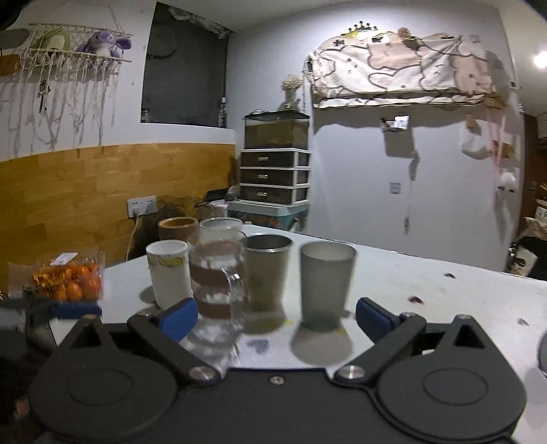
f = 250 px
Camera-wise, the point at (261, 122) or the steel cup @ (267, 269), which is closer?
The steel cup @ (267, 269).

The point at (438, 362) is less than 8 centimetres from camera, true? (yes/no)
Yes.

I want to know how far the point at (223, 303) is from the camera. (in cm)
~30.0 centimetres.

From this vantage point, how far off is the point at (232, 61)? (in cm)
~144.5 centimetres.

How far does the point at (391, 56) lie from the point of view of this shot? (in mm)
~918 millimetres.

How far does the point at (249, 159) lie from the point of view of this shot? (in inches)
~50.4 inches.

